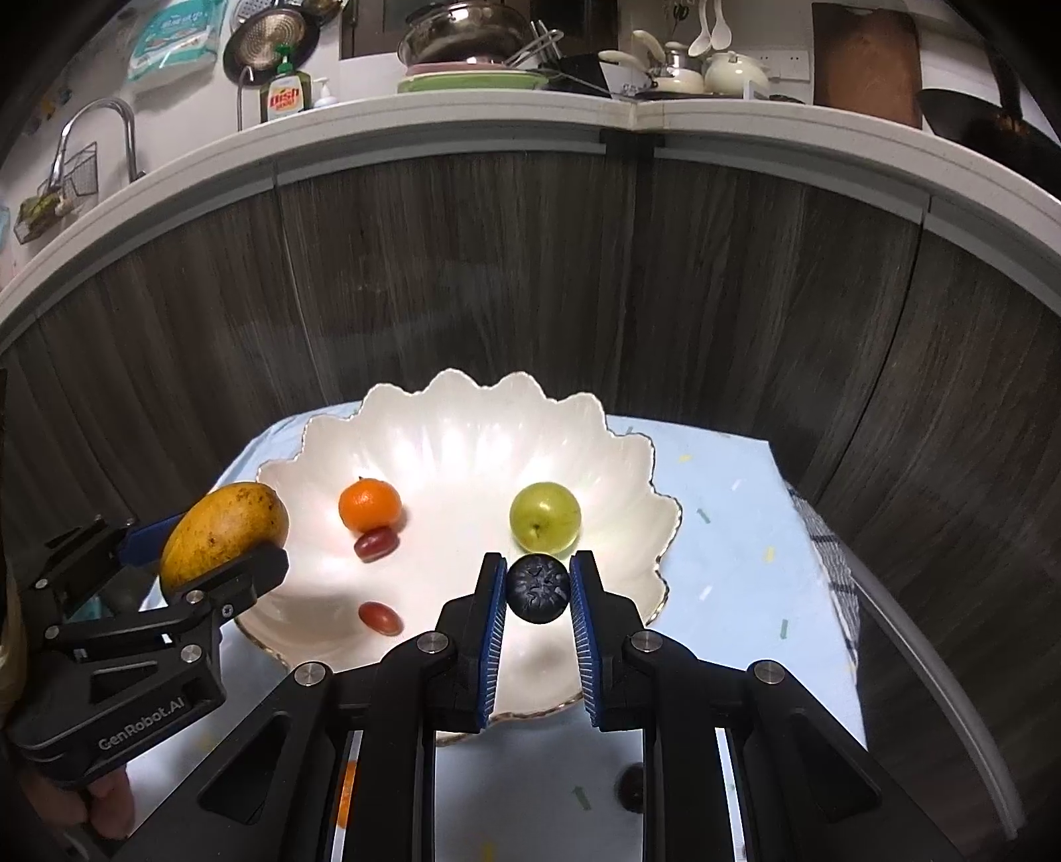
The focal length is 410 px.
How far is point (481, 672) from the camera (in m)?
0.069
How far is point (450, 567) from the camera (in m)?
0.272
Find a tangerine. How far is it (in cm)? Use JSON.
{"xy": [370, 503], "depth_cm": 26.4}
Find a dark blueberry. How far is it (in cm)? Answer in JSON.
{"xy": [537, 586], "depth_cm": 10.5}
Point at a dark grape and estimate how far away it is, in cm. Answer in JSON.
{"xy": [630, 785], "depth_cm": 15.2}
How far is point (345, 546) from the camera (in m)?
0.278
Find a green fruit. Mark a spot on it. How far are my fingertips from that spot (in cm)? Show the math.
Where the fingertips would meet: pixel (539, 569), depth ≈ 12.9 cm
Green fruit: pixel (545, 517), depth ≈ 25.4 cm
Forward = object depth - fingertip depth = 25.4 - 12.9 = 12.5 cm
Right of the fingertips ≈ 0.5 cm
Down from the fingertips ≈ 0.2 cm
Distance = √(forward² + right² + down²) = √(12.5² + 0.5² + 0.2²) = 12.5 cm
